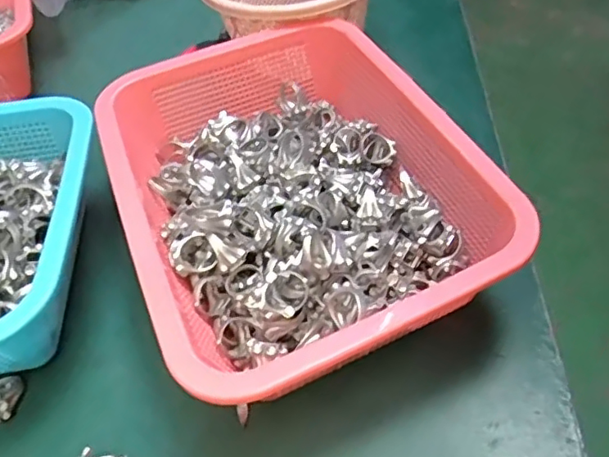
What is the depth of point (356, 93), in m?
0.325
